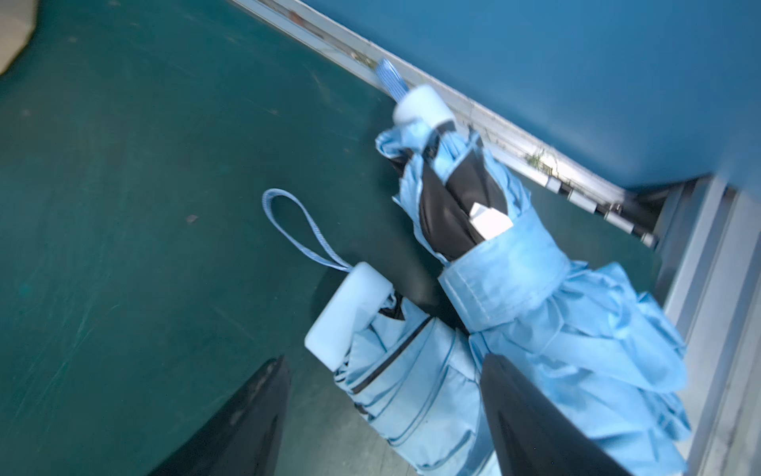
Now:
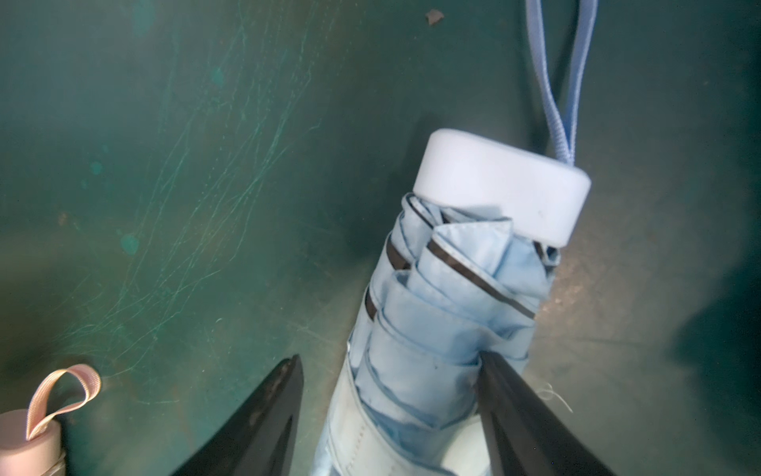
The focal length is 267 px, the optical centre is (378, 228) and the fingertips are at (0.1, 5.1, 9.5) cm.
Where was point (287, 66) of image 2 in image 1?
[90, 269]
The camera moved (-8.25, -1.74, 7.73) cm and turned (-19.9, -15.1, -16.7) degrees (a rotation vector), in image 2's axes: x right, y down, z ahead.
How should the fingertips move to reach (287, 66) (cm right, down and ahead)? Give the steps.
Match in image 1: (90, 269)
Lens distortion: small
Corrected for the turn = (90, 269) rotated by (19.9, 15.1, 16.7) degrees = (213, 114)
Disparity in x = 213 - 287 = -74 px
Pixels from centre = 213 - 378 = -165 px
Depth = (focal length * move right - pixels from centre * move ahead) / disparity = (267 * (-8.25) - (-165) * 7.73) / (-74) = (-2202.75 - (-1275.45)) / (-74) = -927.3 / (-74) = 12.5 cm
Right of the camera: about -4.3 cm
Down from the camera: about -7.1 cm
Offset = (right, down, depth) - fingertips = (-4.3, -7.1, 12.5) - (0.1, 5.1, 9.5) = (-4.4, -12.2, 3.0) cm
If I closed now, would that point be between the fingertips? no
